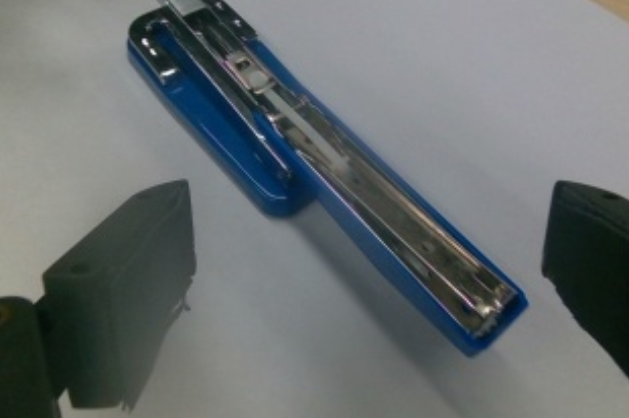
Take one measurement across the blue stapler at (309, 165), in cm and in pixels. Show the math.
True size: about 4.6 cm
Edge pixels: (265, 211), (346, 129)
Apparent size = sqrt((346 - 265)^2 + (211 - 129)^2) = 115 px
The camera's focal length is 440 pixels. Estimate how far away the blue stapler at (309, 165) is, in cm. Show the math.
Depth = focal length * true size / apparent size = 440 * 4.6 / 115 = 17.6 cm
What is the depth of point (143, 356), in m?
0.07
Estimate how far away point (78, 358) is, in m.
0.07
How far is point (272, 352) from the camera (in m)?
0.15
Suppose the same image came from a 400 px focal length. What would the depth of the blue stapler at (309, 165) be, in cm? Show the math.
Depth = focal length * true size / apparent size = 400 * 4.6 / 115 = 16.0 cm
